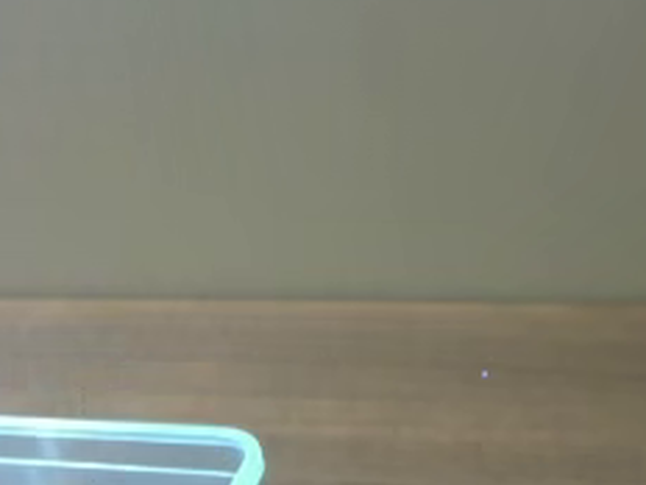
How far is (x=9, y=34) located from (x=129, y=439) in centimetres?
42.5

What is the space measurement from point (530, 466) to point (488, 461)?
0.022 m

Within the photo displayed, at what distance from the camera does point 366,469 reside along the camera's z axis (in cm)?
45.3

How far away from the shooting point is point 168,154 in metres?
0.667

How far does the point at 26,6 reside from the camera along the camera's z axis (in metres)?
0.655

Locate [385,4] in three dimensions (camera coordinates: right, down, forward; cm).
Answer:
(4.3, -15.0, 58.8)

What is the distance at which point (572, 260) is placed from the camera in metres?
0.615

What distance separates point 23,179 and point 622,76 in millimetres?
433

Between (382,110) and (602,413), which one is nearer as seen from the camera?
(602,413)

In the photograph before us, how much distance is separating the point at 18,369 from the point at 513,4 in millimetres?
390

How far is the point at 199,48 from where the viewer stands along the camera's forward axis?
2.076 feet

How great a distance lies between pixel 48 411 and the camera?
55.2cm

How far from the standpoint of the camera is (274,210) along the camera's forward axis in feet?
2.172

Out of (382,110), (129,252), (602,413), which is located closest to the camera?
(602,413)

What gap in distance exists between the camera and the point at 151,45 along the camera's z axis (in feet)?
2.102

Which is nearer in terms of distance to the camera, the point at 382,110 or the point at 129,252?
the point at 382,110

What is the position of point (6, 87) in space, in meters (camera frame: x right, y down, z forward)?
(-0.214, -0.105, 0.682)

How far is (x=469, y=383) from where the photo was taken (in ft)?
1.718

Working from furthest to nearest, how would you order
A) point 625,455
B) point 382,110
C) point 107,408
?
point 382,110 > point 107,408 > point 625,455

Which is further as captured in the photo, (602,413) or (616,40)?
(616,40)

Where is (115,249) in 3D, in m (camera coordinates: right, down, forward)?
(-0.150, 0.007, 0.708)

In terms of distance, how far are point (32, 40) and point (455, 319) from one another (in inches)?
13.50

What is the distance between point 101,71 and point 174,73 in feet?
0.169
